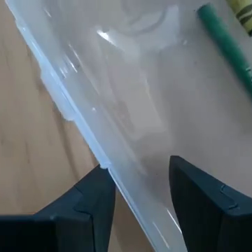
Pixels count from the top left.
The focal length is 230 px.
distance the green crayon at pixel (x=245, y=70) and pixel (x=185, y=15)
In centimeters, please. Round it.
4 cm
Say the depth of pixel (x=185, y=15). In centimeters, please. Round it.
12 cm
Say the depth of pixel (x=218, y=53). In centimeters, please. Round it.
12 cm
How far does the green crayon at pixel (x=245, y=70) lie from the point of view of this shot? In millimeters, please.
110 mm
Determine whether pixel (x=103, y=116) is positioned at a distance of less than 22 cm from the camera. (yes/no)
yes
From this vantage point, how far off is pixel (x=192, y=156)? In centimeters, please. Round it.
11 cm
